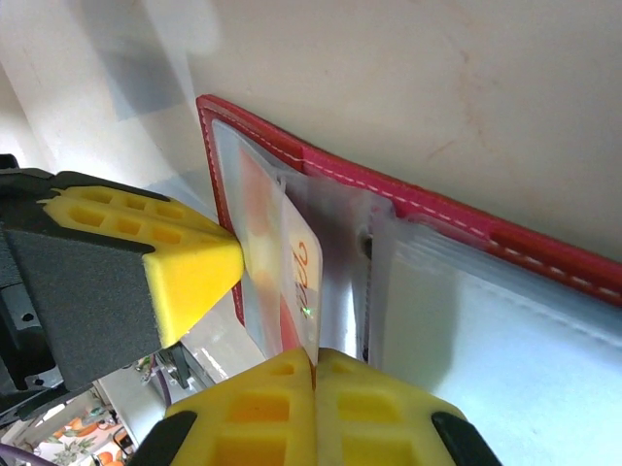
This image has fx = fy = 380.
- in the picture how much farther away pixel (x=184, y=302) is than the pinkish credit card at (x=293, y=260)
(Unit: mm) Digits only.
= 30
- camera to pixel (x=147, y=42) longer than camera to pixel (x=365, y=371)?
= yes
- How far does pixel (x=245, y=417) lie from the point of view of this shot? (Unit: mm) Digits only.
= 70
- Along the viewing direction, how far away is pixel (x=552, y=364)? (Unit: mm) Digits only.
= 65
- Q: distance between pixel (x=293, y=145) and the pinkish credit card at (x=293, y=260)? (Unit: mm) Digits only.
= 29
- Estimate how far pixel (x=75, y=90) lies from pixel (x=552, y=364) in the physical scene. (Unit: mm) Digits only.
= 289
